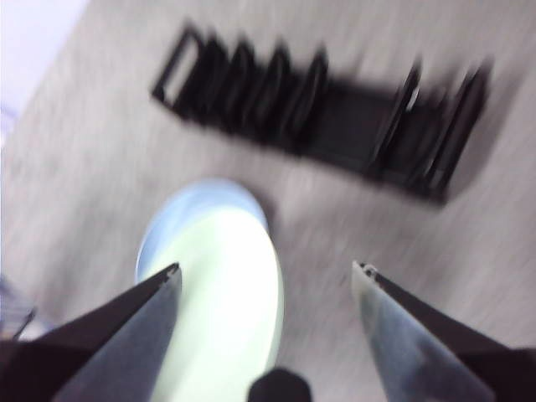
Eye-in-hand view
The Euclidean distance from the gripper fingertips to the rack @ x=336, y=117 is 37.7 centimetres.
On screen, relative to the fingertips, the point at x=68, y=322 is lower.
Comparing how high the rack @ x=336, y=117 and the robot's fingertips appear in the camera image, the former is higher.
